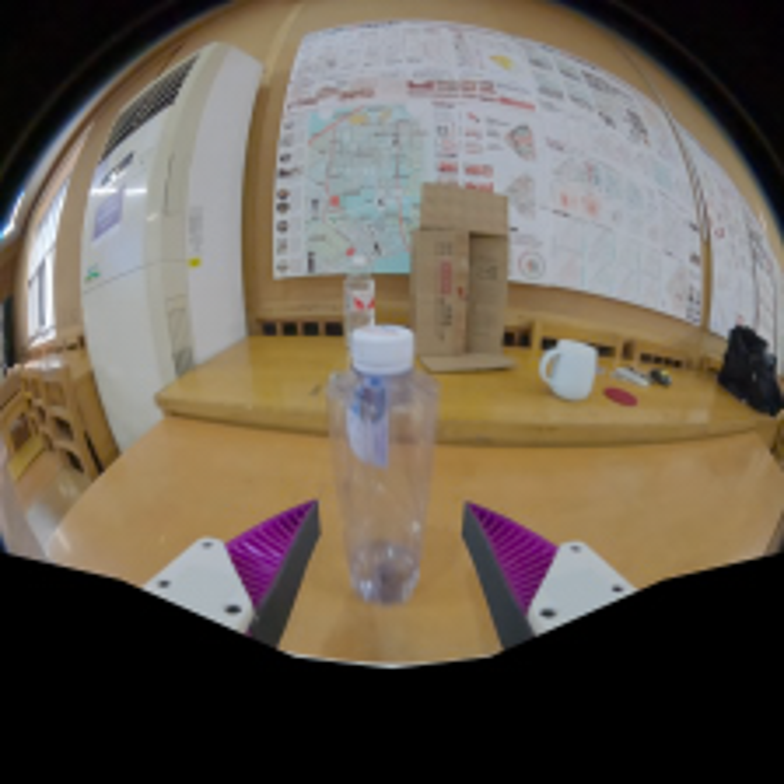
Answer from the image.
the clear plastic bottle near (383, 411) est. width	5cm
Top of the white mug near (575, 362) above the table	15cm
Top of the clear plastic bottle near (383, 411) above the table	23cm
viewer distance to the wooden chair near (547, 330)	83cm
